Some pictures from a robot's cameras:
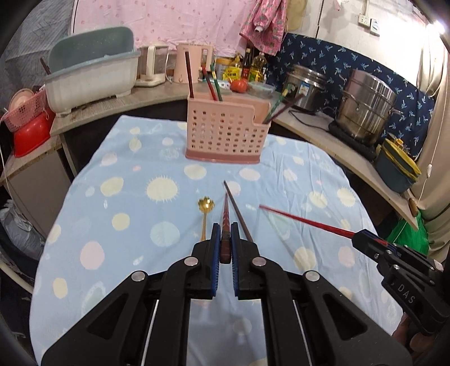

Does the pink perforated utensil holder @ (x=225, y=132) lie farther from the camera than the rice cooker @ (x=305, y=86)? No.
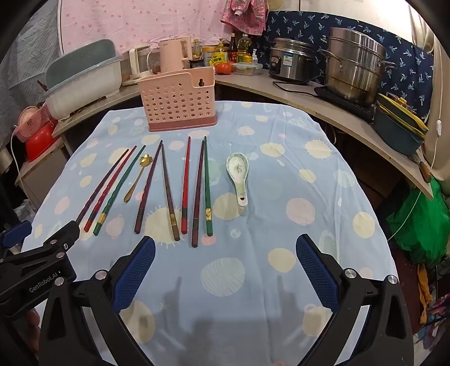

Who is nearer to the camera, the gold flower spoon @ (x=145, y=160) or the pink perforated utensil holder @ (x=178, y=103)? The gold flower spoon.
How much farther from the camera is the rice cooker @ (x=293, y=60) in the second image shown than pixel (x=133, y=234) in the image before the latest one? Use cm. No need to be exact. 44 cm.
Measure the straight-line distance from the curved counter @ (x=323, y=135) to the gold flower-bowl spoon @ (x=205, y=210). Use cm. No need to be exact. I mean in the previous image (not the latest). 64 cm.
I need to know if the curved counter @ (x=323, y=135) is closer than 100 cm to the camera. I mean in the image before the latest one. Yes.
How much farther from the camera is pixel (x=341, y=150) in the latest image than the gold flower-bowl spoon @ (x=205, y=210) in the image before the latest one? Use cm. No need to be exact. 26 cm.
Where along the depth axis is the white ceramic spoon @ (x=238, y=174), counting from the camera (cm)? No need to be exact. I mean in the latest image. 29 cm.
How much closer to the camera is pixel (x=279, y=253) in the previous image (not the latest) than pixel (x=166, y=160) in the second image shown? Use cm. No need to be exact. 7 cm.
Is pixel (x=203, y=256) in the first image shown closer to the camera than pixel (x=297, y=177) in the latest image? Yes.
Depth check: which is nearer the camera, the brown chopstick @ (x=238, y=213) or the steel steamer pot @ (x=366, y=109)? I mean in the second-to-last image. The brown chopstick.
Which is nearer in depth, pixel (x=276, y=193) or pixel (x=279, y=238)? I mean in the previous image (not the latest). Pixel (x=279, y=238).
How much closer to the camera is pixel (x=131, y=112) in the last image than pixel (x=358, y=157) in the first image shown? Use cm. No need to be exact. 8 cm.
